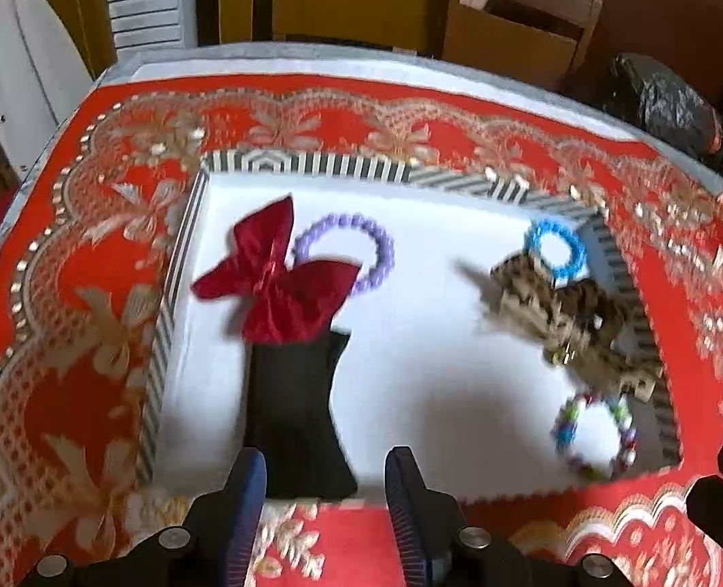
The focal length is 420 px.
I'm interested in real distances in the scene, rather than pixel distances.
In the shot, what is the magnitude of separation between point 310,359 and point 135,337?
0.368 feet

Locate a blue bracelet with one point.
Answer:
(557, 250)

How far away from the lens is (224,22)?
0.815m

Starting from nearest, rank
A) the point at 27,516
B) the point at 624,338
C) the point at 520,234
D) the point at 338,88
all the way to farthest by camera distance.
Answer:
1. the point at 27,516
2. the point at 624,338
3. the point at 520,234
4. the point at 338,88

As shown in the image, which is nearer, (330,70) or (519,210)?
(519,210)

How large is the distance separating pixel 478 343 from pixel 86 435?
24.6 centimetres

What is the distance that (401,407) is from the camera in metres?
0.229

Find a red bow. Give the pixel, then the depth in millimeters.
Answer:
(272, 290), 218 millimeters

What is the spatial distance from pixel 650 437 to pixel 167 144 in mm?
452

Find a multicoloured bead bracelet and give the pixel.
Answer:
[595, 433]

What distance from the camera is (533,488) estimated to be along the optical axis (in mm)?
215

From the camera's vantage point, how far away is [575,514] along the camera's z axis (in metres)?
0.210

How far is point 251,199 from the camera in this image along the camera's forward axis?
29.6 centimetres

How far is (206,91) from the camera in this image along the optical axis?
15.14 inches

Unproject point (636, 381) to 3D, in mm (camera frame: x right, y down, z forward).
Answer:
(194, 53, 242)

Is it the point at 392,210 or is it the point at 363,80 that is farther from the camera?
the point at 363,80

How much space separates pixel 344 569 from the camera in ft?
0.576

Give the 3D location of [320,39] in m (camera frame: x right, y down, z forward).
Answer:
(-0.081, -0.590, 0.832)

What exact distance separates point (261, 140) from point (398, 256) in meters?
0.167

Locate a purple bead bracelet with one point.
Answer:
(347, 250)

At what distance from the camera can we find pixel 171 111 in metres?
0.357

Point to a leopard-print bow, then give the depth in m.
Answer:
(564, 317), 0.261 m
